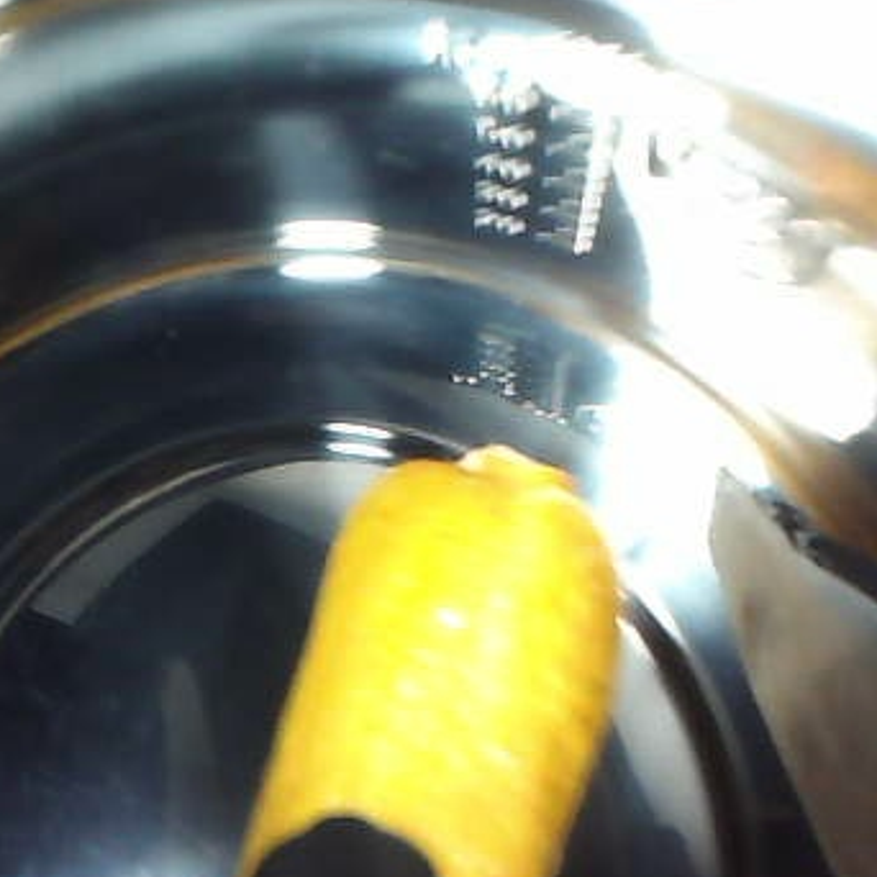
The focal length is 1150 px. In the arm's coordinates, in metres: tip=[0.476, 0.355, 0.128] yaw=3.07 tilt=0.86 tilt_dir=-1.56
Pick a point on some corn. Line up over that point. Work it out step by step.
Corn: at (439, 670)
Where the gripper would land: (336, 566)
Gap right in the picture ~ 0.013 m
Gap up in the picture ~ -0.014 m
Picture right, in the arm's axes = (cos(yaw), sin(yaw)) = (cos(3.07), sin(3.07)) = (-0.997, 0.072)
Picture up, in the arm's axes = (-sin(yaw), cos(yaw)) = (-0.072, -0.997)
Move = gap right * picture right + gap up * picture up = 0.013 * (-0.997, 0.072) + (-0.014) * (-0.072, -0.997) = (-0.012, 0.015) m
Goal = tip + move = (0.476, 0.355) + (-0.012, 0.015) = (0.464, 0.370) m
Length of the move = sqrt((-0.012)**2 + 0.015**2) = 0.019 m
Lined up before the move (within 0.02 m)? 0.019 < 0.02, so yes
